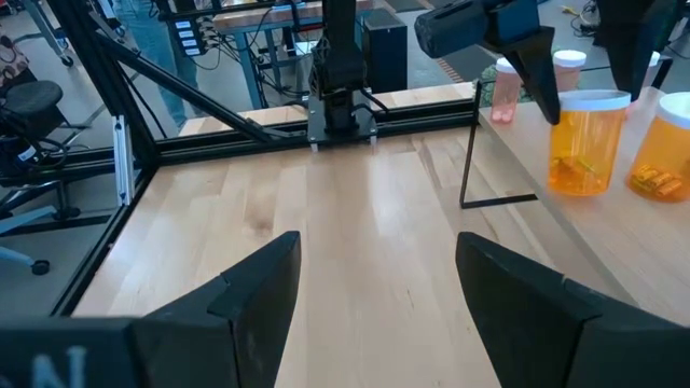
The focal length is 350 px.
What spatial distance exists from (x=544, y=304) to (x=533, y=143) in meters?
0.305

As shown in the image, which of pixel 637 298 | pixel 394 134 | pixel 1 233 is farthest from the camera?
pixel 1 233

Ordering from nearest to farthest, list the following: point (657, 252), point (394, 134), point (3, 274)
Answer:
point (657, 252) → point (394, 134) → point (3, 274)

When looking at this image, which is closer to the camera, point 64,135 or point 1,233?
point 1,233

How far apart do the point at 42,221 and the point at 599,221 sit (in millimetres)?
2439

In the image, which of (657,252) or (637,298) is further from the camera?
(657,252)

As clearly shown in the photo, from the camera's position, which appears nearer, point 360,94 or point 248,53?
point 360,94

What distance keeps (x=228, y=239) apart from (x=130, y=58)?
319mm

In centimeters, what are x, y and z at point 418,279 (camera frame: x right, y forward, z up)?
(8.4, 39.5, -10.0)

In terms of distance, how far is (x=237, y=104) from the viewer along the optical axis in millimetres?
2693

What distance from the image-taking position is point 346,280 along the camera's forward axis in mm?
404

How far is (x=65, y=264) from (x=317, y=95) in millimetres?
1670

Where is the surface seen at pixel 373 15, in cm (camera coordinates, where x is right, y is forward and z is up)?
(21.9, 264.7, 134.0)

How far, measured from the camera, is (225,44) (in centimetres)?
187.5

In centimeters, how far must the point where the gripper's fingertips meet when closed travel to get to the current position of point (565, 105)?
20.2

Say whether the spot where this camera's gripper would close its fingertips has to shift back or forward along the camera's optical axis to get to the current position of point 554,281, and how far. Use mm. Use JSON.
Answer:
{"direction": "back", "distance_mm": 37}

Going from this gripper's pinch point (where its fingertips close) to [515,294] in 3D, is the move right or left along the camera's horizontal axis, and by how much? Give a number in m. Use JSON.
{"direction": "right", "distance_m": 0.027}

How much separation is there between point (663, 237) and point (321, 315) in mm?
293

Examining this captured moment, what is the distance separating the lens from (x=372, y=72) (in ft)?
7.909

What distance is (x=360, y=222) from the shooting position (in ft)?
1.568

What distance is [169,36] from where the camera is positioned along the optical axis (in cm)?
182.6

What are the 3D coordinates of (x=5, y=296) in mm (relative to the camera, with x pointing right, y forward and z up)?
(-1448, 1476, -453)

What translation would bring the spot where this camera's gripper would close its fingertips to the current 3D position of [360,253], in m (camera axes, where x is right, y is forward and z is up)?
(0.009, 0.325, -0.059)

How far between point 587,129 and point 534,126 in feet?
0.411

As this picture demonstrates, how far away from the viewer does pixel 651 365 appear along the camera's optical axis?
0.046 metres

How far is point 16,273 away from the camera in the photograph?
1.583 m

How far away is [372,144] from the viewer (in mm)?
632
